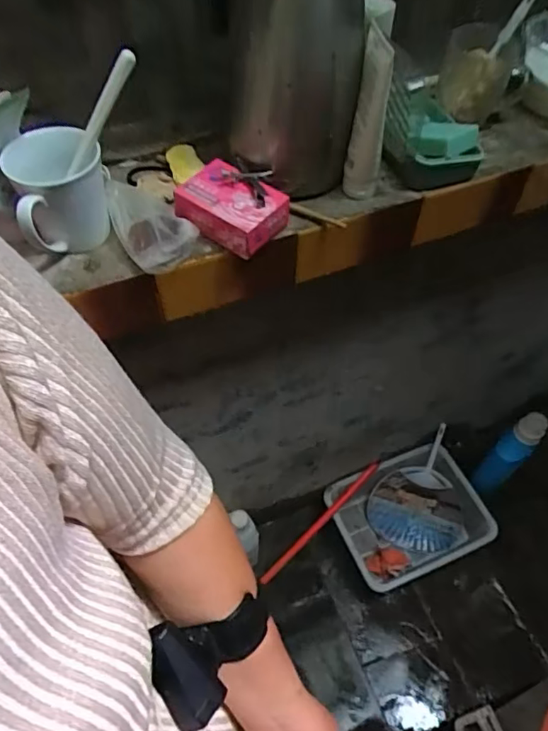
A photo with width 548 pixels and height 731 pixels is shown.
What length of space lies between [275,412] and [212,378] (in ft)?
0.666

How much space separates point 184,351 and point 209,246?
257mm

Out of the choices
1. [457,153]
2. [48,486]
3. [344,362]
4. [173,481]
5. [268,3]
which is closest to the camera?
[48,486]

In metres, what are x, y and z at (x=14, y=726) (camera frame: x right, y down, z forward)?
(-0.099, 0.138, 0.206)

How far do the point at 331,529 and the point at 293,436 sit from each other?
1.174 ft

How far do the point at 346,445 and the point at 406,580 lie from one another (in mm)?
348

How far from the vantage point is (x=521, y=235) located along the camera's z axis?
0.900 metres

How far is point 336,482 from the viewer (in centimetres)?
131.9

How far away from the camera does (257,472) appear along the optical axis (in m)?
1.145

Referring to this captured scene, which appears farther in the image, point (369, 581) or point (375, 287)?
point (369, 581)

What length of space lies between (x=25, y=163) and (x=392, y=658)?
1220 mm

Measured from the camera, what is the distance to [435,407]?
1276 millimetres

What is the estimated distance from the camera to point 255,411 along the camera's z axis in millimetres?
914

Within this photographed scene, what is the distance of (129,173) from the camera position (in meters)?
0.616

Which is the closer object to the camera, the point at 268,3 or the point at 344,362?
the point at 268,3

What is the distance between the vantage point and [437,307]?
0.957 m

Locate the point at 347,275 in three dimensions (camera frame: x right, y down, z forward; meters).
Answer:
(0.097, -0.118, 0.709)

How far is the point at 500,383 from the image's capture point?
1.326 m

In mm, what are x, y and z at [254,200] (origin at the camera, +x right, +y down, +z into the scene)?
(-19, -163, 533)

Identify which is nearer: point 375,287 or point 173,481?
point 173,481

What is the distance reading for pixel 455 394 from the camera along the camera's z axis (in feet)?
4.148

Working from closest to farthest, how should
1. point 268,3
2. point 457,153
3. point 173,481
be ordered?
point 173,481 < point 268,3 < point 457,153

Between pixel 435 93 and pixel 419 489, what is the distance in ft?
3.202
